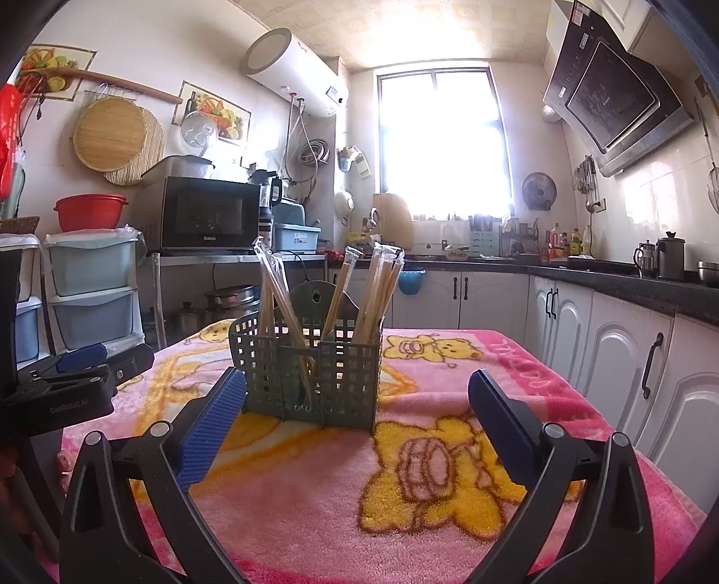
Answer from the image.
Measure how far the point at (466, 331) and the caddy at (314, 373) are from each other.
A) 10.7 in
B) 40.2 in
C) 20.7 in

C)

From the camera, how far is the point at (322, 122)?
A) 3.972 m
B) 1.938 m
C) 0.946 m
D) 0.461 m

B)

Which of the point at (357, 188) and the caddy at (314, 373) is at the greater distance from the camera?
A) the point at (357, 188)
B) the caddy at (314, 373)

A)

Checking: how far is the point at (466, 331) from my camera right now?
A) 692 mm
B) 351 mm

A)

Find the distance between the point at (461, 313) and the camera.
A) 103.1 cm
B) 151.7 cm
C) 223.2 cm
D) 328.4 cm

B)

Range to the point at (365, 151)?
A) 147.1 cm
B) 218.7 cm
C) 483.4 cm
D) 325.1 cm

B)

